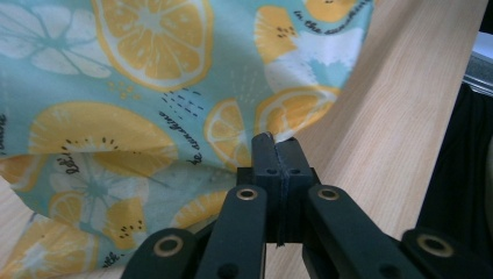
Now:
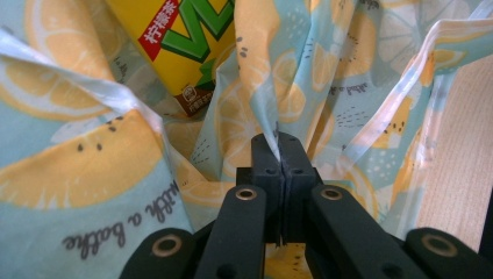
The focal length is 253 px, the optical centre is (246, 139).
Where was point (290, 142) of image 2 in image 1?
on the gripper
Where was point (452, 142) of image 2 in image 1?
[399, 161]
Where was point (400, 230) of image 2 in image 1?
hidden
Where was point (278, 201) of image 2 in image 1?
on the gripper
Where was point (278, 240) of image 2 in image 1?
on the gripper
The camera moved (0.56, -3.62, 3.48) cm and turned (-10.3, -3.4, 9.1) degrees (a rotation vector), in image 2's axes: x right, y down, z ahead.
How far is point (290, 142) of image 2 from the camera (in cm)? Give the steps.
Same point in image 1: it moves with the camera, so can't triangulate
Depth ≈ 9.7 cm
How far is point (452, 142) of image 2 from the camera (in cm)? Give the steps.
Same point in image 1: (399, 161)
Lens distortion: small
Corrected for the turn = (399, 161) rotated by (10.3, 3.4, -9.1) degrees = (420, 89)
Disparity in y = 89 − 142 = -53 px
Pixels from centre = 89 − 139 = -50 px
Depth = (focal length × move down − pixels from centre × move ahead) / disparity = (253 × (-3.62) − (-50) × 3.48) / (-53) = (-915.86 − (-174)) / (-53) = -741.86 / (-53) = 14.0 cm
